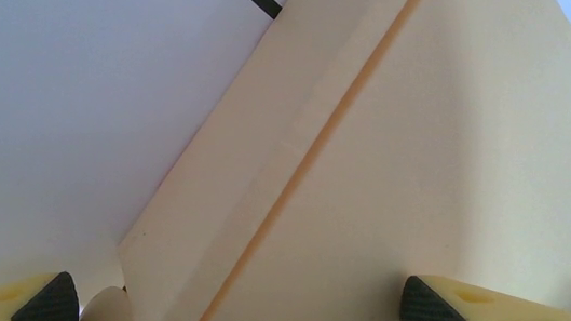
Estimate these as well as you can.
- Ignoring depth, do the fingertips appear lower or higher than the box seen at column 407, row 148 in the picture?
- lower
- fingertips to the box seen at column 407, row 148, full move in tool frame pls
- 34 millimetres right, 32 millimetres up and 9 millimetres forward
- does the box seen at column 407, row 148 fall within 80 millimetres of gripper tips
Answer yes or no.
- yes
